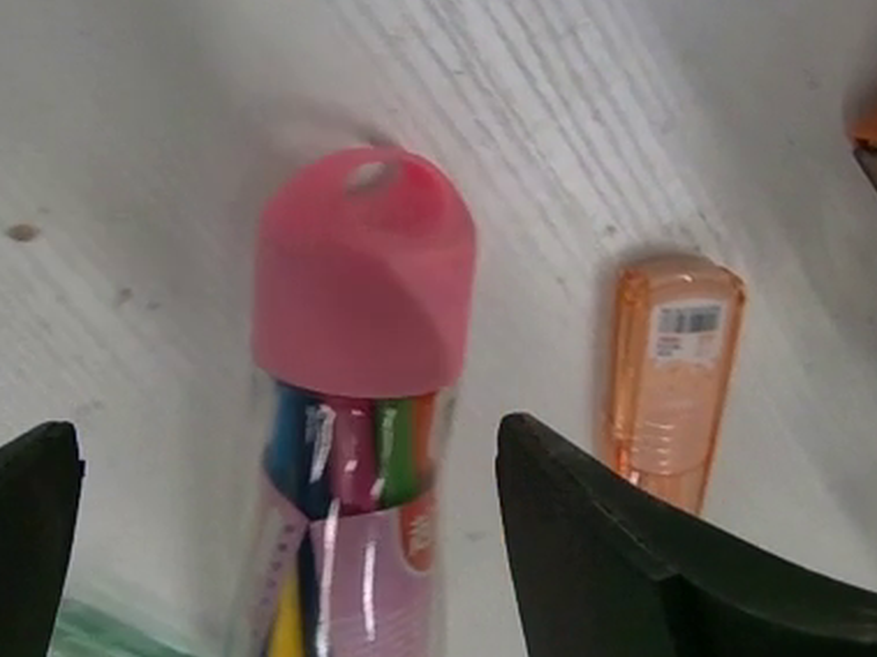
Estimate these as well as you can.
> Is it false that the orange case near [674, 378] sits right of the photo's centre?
no
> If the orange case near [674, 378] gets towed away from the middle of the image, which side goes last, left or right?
left
